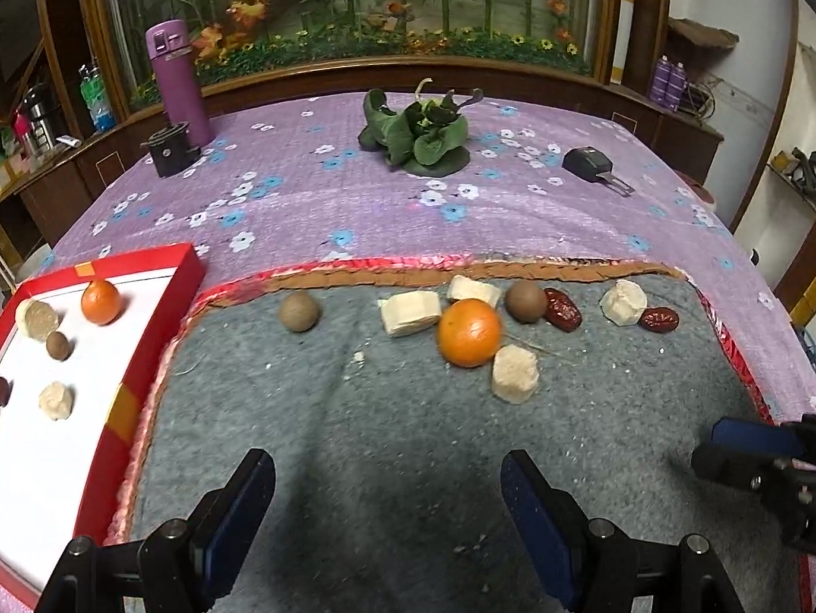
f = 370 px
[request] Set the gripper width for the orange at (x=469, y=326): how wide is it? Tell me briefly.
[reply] Edge to edge, the orange at (x=469, y=326) spans 3.2 cm.
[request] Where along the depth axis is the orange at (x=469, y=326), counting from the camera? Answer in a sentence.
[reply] From the lens, the orange at (x=469, y=326) is about 17.1 cm away.
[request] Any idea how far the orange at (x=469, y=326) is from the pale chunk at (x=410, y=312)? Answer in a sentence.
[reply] The actual distance between the orange at (x=469, y=326) and the pale chunk at (x=410, y=312) is close to 3.0 cm.
